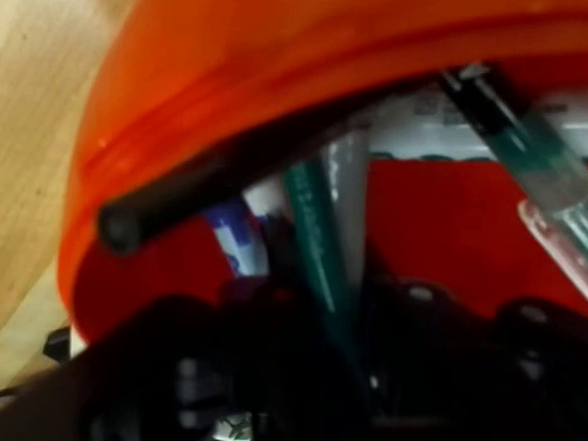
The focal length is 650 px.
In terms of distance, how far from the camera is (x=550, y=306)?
0.130m

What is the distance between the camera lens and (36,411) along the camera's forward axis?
0.090 m

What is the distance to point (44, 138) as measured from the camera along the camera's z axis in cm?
19.9

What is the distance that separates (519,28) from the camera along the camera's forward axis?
8.2 centimetres

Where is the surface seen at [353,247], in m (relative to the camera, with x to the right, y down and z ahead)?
(0.011, 0.005, 0.131)

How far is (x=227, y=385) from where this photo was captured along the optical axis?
12.2 centimetres

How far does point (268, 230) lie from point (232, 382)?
1.54 inches

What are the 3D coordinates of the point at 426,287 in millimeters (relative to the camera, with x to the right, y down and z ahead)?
(26, 13, 137)

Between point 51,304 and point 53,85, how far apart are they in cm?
14.8

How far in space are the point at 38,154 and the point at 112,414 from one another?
5.35 inches

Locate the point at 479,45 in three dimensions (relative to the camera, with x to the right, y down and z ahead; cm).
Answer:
(2.2, -2.1, 8.1)

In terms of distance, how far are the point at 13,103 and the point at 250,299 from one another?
10.4 centimetres

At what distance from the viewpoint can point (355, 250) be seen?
13.1 centimetres

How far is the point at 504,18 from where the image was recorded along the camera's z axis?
0.081 metres

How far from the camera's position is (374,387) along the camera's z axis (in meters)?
0.136

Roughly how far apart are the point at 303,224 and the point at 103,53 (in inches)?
3.36

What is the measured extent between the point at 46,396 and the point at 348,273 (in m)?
0.062

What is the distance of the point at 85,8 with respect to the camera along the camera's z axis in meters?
0.160
